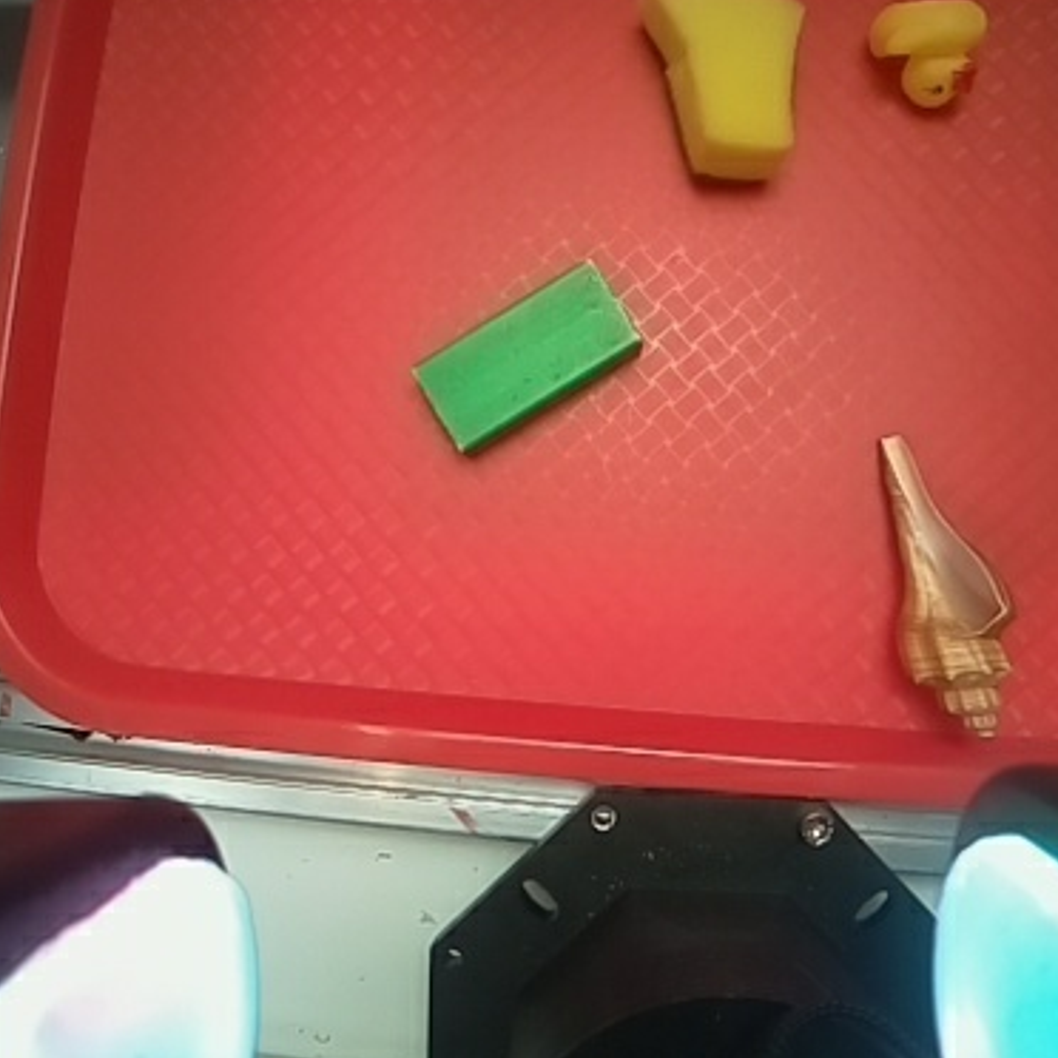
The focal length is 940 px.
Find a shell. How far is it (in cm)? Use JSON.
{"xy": [942, 587], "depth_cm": 26.7}
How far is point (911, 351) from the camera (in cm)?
28.9
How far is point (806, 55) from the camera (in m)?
0.29
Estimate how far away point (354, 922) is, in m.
0.29
